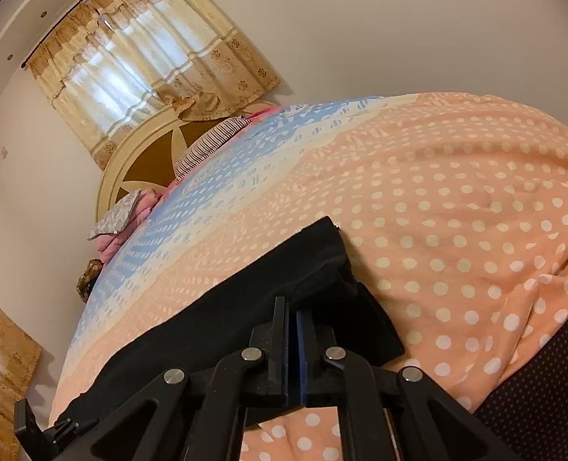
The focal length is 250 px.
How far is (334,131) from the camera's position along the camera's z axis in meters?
0.469

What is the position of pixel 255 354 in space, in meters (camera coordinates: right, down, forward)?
(-0.010, 0.042, 0.077)

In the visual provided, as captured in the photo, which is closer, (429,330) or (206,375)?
(206,375)

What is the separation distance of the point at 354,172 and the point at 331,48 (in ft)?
5.579

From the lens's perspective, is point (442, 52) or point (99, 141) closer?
point (442, 52)

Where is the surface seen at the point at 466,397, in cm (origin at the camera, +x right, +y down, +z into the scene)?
(9.4, 8.5, 8.0)

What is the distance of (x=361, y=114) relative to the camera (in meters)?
0.463

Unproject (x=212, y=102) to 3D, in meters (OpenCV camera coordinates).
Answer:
(-0.517, -0.920, 1.572)

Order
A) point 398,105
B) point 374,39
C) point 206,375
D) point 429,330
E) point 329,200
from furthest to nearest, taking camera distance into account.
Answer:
point 374,39 → point 398,105 → point 329,200 → point 429,330 → point 206,375

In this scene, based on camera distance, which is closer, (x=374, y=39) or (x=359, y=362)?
(x=359, y=362)

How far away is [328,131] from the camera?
492mm

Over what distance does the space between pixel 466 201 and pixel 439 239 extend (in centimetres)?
4.3

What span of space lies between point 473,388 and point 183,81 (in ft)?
6.647

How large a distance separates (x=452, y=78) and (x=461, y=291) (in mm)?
1168

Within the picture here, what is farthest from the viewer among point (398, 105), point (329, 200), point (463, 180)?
point (398, 105)

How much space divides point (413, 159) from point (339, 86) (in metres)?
1.937

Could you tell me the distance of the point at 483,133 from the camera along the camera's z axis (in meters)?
0.182

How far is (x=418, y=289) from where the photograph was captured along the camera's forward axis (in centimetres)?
14.5

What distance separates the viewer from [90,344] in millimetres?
516

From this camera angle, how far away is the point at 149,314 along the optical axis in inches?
14.23

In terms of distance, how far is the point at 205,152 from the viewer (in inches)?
57.40

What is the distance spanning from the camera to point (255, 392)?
63 mm

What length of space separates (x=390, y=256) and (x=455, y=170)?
0.104 metres
